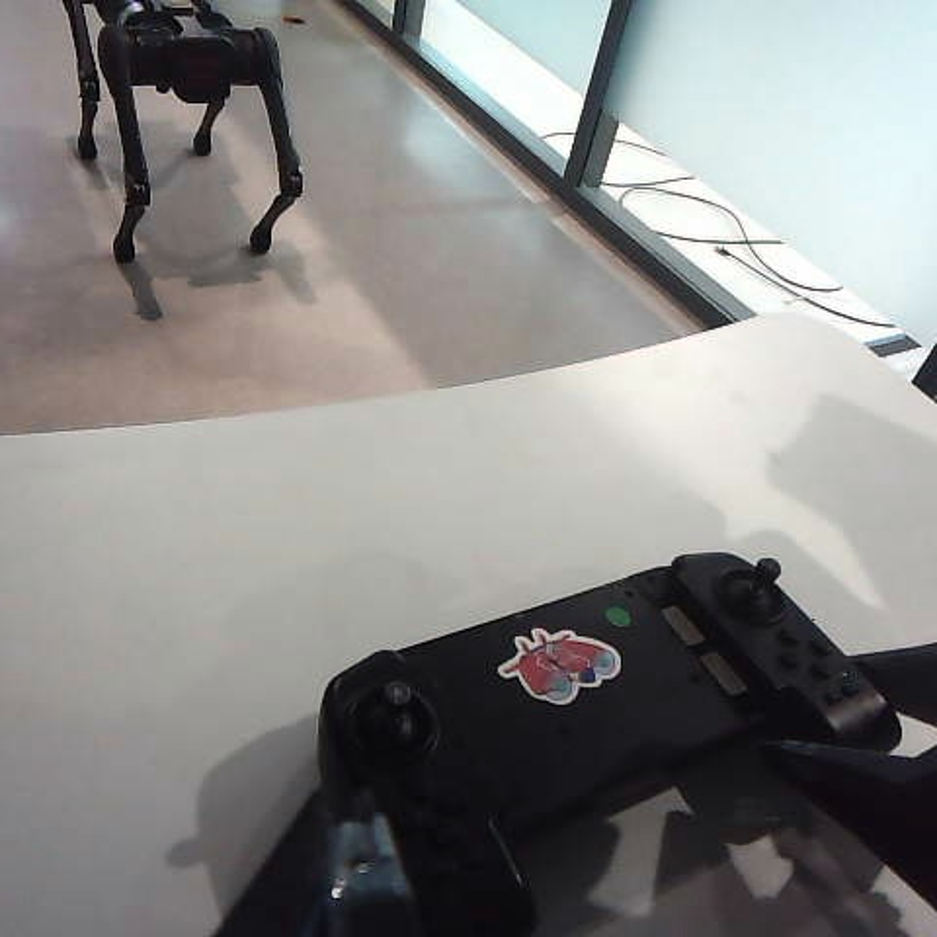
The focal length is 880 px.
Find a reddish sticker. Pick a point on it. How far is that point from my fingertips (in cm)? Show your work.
Where the fingertips would meet: pixel (336, 826), depth ≈ 9.5 cm
Reddish sticker: pixel (559, 662), depth ≈ 35.1 cm
Forward = object depth - fingertip depth = 35.1 - 9.5 = 25.6 cm
Right of the fingertips ≈ 6.3 cm
Down from the fingertips ≈ 3.8 cm
Distance = √(forward² + right² + down²) = √(25.6² + 6.3² + 3.8²) = 26.6 cm
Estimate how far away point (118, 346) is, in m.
1.629
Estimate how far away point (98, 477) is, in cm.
42.1
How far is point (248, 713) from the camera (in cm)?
34.4
